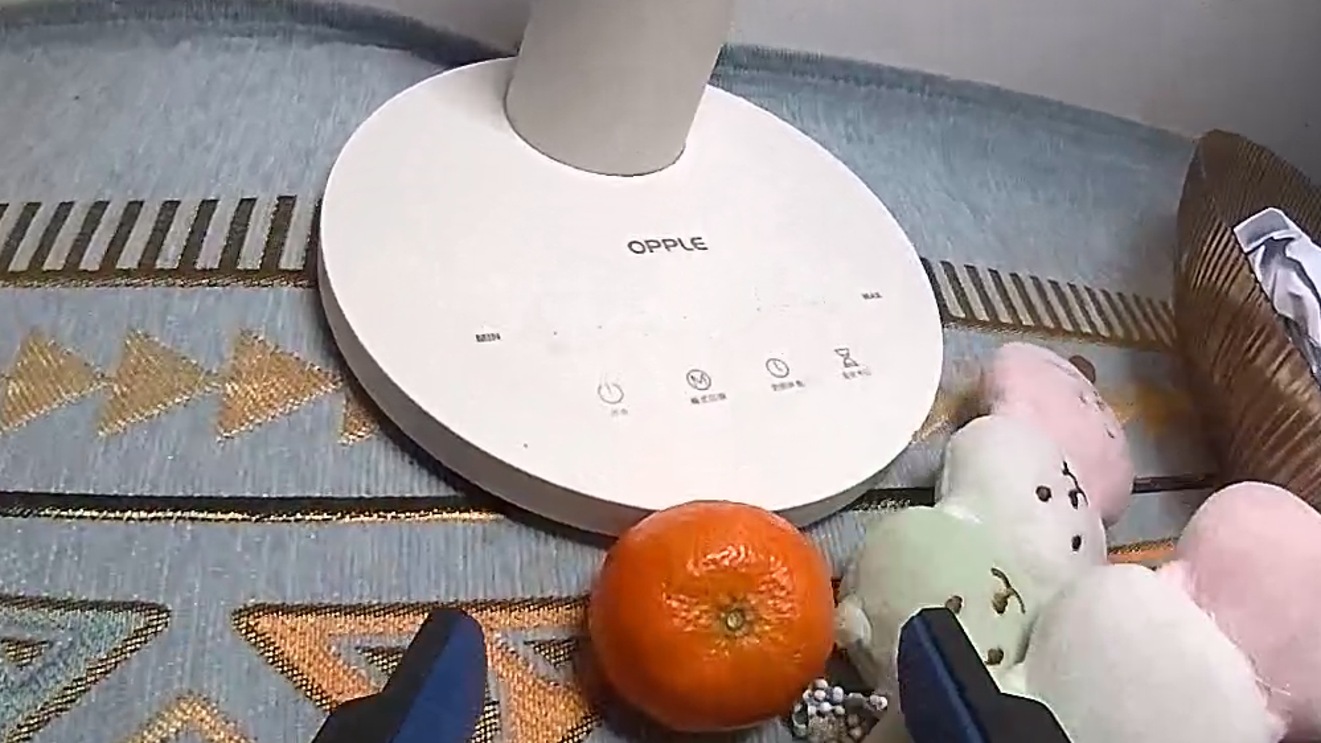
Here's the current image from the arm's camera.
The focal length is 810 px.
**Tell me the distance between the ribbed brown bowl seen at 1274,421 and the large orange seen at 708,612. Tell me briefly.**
approx 16.6 cm

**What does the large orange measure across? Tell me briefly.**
Just about 3.9 cm.

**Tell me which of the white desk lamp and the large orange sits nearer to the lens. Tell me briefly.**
The large orange is closer to the camera.

